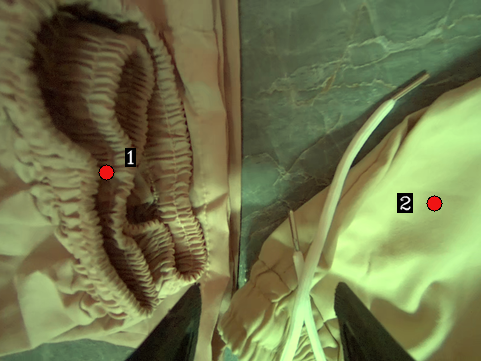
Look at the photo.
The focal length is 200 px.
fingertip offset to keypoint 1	Left: 7.4 centimetres / up: 4.8 centimetres / forward: 2.6 centimetres
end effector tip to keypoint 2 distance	10.2 centimetres
